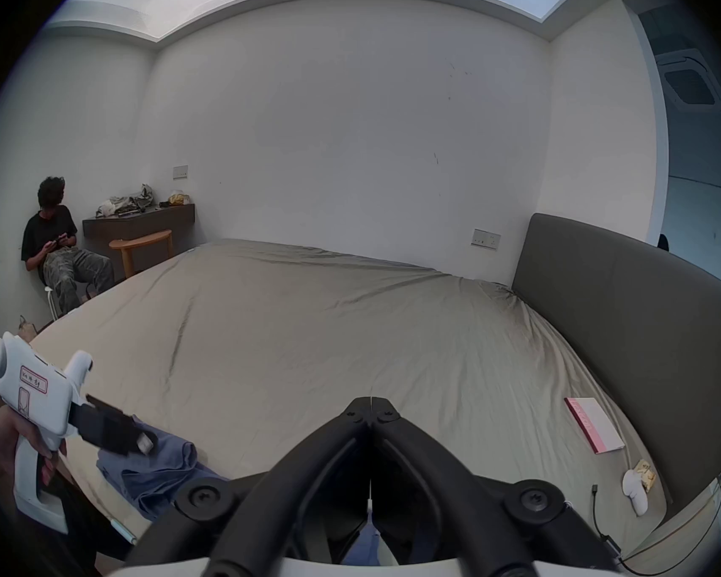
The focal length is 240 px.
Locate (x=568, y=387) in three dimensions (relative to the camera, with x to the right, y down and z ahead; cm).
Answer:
(63.5, 29.9, 50.5)

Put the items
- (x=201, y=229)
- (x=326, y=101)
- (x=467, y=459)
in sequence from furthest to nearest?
(x=201, y=229), (x=326, y=101), (x=467, y=459)

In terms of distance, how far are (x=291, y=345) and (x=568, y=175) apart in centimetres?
148.6

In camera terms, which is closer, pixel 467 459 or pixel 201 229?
pixel 467 459

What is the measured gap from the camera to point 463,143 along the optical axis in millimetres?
1109

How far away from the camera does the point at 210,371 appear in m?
0.464

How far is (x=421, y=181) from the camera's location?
122.7cm

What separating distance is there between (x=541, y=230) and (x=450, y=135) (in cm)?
73.2

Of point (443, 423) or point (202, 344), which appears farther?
point (202, 344)

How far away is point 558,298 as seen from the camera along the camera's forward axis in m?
0.838

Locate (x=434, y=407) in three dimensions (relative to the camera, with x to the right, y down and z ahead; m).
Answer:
(0.157, 0.256, 0.459)

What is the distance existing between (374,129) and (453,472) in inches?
57.09

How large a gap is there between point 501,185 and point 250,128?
157.6 cm

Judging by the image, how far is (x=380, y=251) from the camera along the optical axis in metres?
1.410

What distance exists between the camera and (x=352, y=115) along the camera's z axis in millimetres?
1136

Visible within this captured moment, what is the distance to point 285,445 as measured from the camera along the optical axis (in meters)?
0.343

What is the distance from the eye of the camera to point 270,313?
72.8cm

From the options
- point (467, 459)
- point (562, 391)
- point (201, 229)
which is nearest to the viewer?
point (467, 459)

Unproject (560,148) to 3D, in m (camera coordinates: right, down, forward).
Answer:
(1.105, -0.810, 0.878)

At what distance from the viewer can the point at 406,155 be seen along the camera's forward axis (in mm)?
1186

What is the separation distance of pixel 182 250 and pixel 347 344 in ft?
5.511

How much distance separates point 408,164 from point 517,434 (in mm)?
1302

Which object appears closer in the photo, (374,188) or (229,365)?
(229,365)
